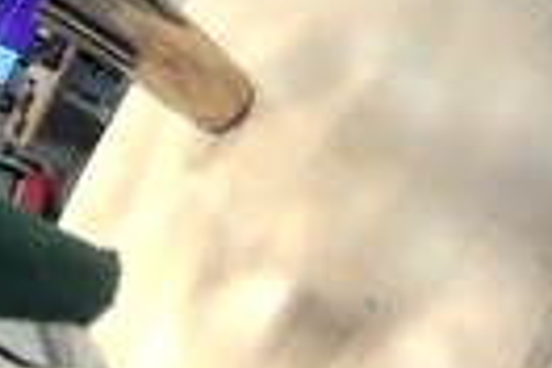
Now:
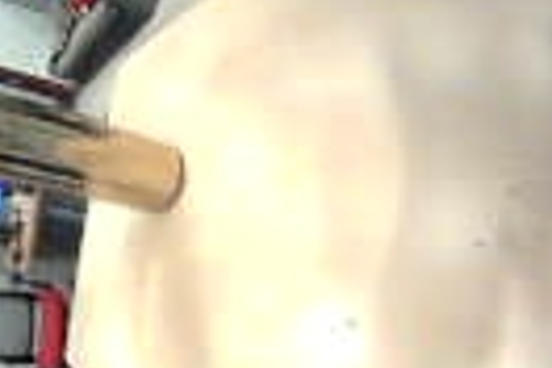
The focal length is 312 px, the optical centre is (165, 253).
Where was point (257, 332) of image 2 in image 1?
[274, 280]
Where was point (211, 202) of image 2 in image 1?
[264, 144]
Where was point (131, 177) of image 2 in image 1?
[200, 90]
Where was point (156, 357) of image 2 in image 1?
[157, 270]
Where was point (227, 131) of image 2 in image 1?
[309, 86]
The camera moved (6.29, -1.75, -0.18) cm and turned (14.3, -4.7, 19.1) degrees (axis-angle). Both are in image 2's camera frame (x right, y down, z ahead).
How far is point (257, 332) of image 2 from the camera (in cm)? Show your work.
Match in image 1: (274, 280)
Lens distortion: small
Corrected for the turn = (274, 280) rotated by (-14.3, 4.7, -19.1) degrees = (325, 317)
Parallax in x = 325 − 257 = 68 px
Pixels from centre = 325 − 165 = 160 px
Depth = (focal length × move right − pixels from centre × move ahead) ÷ parallax = (312 × 6.29 − 160 × (-0.18)) ÷ 68 = (1962.48 − (-28.8)) ÷ 68 = 1991.28 ÷ 68 = 29.3 cm
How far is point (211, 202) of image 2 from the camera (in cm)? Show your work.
Match in image 1: (264, 144)
Lens distortion: too large to triangulate
Estimated depth ≈ 37.3 cm
